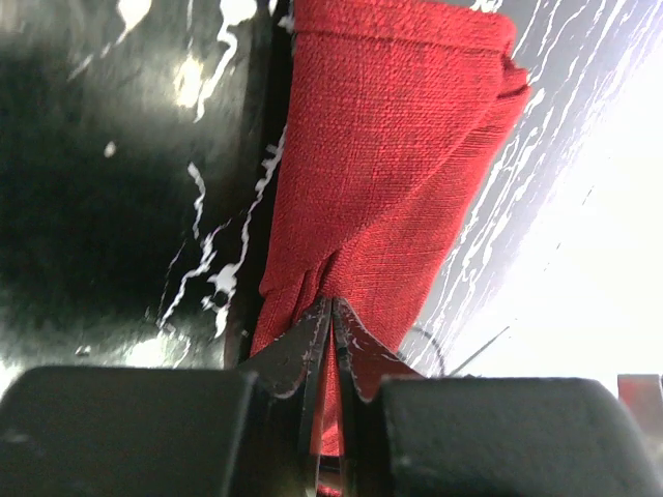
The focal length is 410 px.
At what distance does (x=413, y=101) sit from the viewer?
0.107m

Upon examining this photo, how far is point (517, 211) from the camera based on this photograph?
337mm

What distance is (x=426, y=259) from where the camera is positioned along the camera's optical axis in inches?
6.51

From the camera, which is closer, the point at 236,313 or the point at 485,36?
the point at 485,36

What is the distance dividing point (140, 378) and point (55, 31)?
60 mm

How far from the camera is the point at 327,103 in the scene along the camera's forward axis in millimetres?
101

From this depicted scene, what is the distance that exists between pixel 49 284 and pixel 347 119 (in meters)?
0.077

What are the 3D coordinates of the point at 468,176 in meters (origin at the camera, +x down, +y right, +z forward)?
(-0.029, 0.052, 0.153)

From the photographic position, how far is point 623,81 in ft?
1.299

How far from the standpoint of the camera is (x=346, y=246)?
0.439 ft

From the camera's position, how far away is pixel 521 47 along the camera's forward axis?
189 mm

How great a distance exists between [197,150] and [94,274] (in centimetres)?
3.5

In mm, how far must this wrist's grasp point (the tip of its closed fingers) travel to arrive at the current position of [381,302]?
24

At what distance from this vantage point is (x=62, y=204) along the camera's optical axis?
0.249 feet

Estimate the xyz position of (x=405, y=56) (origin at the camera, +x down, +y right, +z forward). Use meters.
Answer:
(-0.049, 0.018, 0.100)

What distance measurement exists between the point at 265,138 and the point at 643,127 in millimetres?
704

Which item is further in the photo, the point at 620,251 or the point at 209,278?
the point at 620,251

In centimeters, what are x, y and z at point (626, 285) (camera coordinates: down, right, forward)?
(5.2, 46.2, 63.0)

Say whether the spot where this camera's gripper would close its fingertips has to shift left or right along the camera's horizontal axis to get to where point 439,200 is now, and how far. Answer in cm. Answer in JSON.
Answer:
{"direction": "right", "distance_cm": 4.2}

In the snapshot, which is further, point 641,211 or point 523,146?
point 641,211

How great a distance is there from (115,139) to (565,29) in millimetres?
242

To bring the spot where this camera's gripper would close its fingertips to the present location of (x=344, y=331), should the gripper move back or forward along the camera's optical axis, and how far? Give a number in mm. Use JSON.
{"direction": "back", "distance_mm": 43}

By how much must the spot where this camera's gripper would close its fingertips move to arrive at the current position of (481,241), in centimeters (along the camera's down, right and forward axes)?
(-2.7, 11.2, 15.0)

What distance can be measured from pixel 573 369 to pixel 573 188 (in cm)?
37.1

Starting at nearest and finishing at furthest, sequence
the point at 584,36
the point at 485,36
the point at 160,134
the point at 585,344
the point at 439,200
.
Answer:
the point at 160,134 < the point at 485,36 < the point at 439,200 < the point at 584,36 < the point at 585,344

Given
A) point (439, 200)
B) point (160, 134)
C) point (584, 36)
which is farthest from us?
point (584, 36)

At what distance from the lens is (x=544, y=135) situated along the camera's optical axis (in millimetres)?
286
